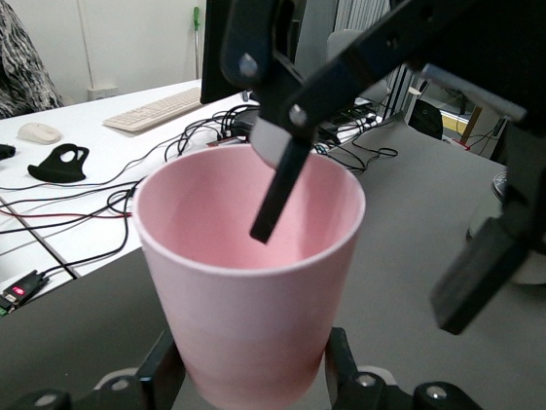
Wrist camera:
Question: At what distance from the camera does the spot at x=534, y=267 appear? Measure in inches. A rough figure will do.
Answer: approx. 7in

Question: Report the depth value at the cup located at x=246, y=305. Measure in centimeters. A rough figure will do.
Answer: approx. 9cm

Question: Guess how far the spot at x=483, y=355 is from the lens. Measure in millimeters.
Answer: approx. 588mm

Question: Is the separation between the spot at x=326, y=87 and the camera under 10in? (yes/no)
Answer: yes

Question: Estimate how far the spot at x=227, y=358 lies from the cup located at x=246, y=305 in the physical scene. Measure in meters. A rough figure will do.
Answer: approx. 0.03m

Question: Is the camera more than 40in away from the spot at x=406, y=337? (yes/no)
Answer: no

